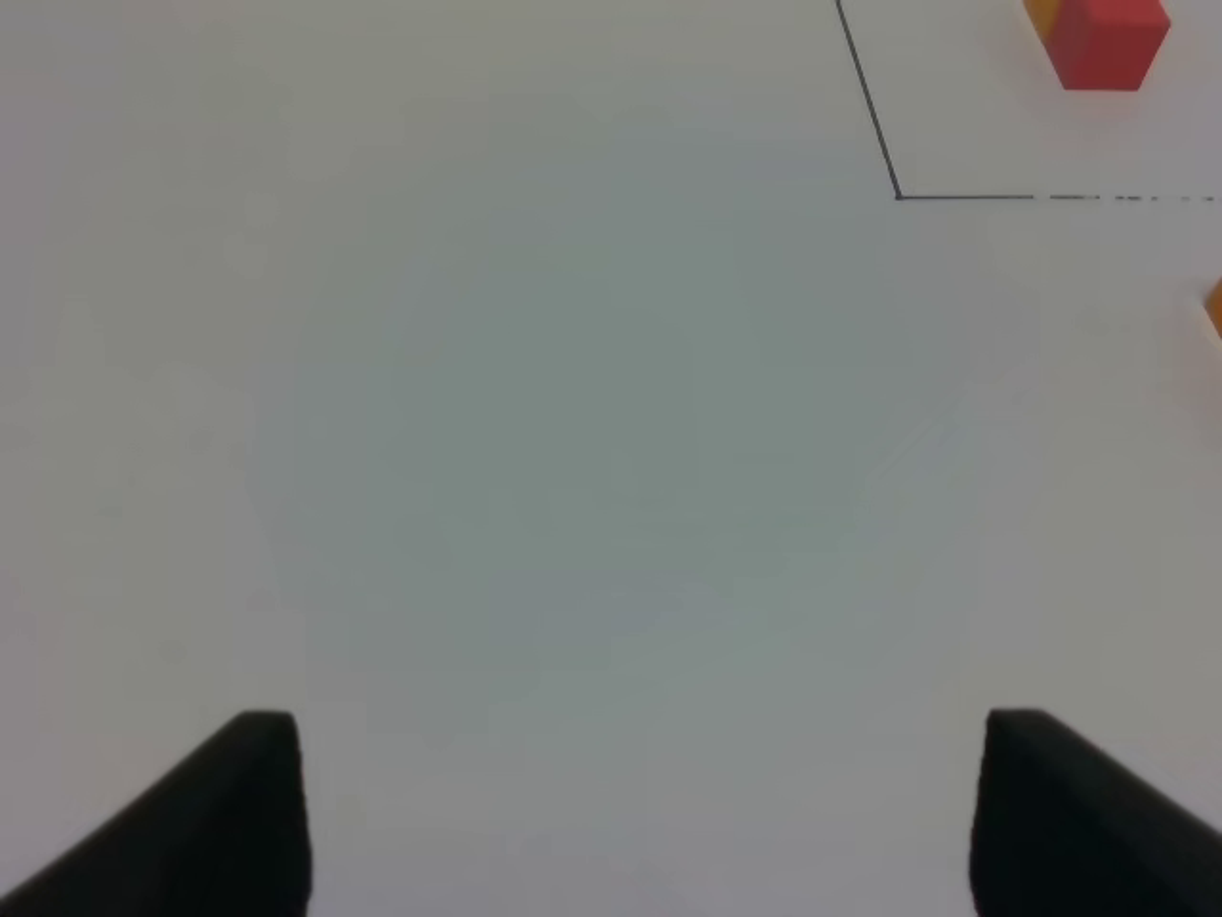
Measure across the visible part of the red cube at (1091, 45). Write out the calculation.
Physical size ≈ 5.4 cm
Edge pixels: (1049, 45), (1158, 45)
Size in pixels = 1158 - 1049 = 109 px
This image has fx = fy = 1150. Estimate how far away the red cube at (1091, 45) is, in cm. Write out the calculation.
Depth = focal length · physical size / size in pixels = 1150 · 5.4 / 109 = 57.0 cm
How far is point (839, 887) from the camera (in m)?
0.337
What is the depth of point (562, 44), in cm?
59.9
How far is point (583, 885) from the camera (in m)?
0.333
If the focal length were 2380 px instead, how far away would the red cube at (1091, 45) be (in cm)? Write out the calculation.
Depth = focal length · physical size / size in pixels = 2380 · 5.4 / 109 = 117.9 cm
